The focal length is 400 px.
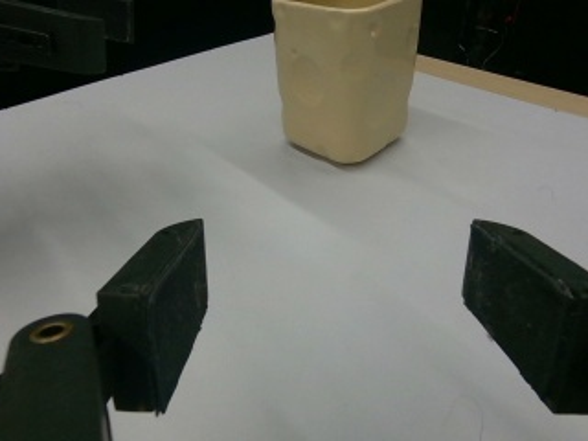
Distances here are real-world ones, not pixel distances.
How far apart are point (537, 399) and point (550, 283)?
0.397 feet

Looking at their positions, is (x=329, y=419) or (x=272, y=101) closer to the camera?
(x=329, y=419)

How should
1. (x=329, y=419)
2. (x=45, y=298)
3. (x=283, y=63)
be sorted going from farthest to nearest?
(x=283, y=63)
(x=45, y=298)
(x=329, y=419)

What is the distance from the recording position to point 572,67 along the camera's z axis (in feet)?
4.96

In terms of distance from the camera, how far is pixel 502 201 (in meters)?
0.26

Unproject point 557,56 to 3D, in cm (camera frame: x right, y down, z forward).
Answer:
(104.1, -65.0, 154.7)

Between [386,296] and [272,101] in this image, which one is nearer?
[386,296]

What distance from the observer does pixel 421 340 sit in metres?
0.18

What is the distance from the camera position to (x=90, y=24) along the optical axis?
166mm

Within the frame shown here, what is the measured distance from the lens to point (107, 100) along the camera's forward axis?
1.423ft

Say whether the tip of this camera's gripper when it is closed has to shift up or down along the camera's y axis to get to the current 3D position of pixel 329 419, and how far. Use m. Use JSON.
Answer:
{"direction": "down", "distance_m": 0.073}

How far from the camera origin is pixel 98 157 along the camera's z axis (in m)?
0.34

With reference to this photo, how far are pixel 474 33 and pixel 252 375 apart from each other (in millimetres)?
1894

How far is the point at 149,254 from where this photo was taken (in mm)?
80

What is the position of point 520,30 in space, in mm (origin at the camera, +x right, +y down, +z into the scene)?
(951, -798, 1645)

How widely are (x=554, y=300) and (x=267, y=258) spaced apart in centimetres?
17.5

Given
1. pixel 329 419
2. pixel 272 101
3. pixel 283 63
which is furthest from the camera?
pixel 272 101

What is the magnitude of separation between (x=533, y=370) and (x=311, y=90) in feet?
0.77

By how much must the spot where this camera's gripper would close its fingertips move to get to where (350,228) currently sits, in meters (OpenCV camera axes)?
(0.024, -0.001, 0.134)

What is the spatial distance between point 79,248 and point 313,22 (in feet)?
0.66

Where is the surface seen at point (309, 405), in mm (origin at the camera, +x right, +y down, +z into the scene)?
(6, 76, 164)

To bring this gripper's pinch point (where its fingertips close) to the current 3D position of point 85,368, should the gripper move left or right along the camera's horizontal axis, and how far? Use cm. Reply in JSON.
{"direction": "left", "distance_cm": 3.9}

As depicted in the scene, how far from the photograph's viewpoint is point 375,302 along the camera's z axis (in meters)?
0.20

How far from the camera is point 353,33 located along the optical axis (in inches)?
9.22

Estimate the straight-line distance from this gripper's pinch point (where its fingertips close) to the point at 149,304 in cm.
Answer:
5.8

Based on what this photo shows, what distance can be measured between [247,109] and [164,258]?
338mm
